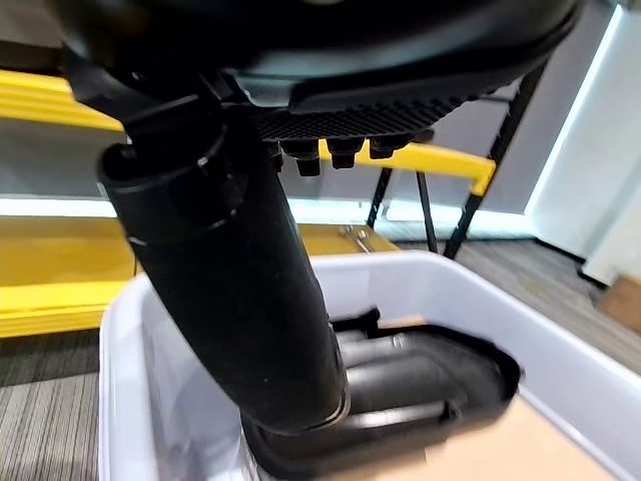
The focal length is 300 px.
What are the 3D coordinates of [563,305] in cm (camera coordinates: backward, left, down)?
(-138.1, -111.5, 25.8)

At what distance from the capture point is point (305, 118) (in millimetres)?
66

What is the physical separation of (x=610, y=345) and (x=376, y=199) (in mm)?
1069

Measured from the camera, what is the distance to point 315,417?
89mm

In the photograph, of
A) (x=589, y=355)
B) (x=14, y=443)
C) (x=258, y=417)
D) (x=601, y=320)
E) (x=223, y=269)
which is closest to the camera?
(x=223, y=269)

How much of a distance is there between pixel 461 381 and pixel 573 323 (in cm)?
132.9

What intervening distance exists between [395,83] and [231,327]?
5.8 centimetres

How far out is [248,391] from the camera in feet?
0.254

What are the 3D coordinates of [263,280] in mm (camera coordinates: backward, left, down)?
(-64, 12, 7)

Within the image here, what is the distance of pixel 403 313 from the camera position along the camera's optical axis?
0.439 m

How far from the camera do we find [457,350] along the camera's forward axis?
349mm

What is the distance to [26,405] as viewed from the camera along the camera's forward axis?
1.964 ft

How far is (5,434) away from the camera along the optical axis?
21.33 inches

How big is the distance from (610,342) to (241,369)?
1.641 metres

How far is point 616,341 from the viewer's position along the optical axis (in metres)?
1.190

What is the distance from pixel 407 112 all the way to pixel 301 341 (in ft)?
0.190

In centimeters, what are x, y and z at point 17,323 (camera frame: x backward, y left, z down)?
(-53.1, 53.3, 13.2)

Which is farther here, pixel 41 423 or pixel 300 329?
pixel 41 423

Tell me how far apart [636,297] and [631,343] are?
186mm

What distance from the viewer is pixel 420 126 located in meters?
0.075

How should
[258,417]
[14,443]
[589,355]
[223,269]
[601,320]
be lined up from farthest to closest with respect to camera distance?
[601,320] > [14,443] > [589,355] > [258,417] > [223,269]

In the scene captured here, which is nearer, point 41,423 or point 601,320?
point 41,423

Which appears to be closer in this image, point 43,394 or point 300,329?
point 300,329
